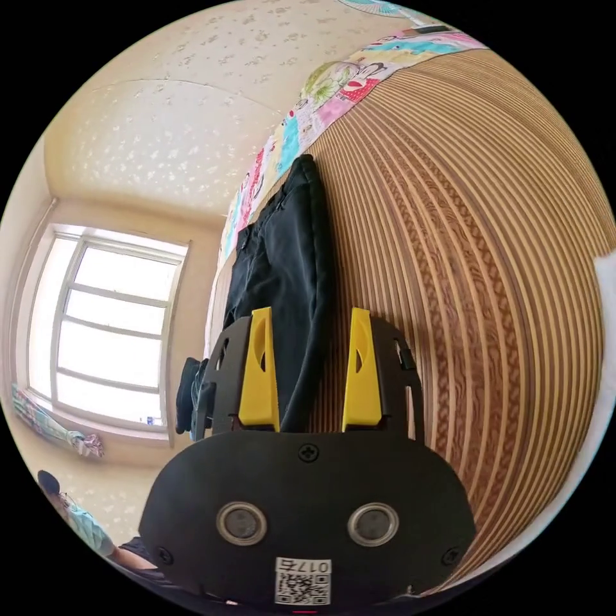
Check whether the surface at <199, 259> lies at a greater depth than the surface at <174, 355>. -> yes
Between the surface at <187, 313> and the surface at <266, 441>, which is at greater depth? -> the surface at <187, 313>
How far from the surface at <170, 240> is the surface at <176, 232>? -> roughly 0.12 metres
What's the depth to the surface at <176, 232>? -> roughly 1.47 metres
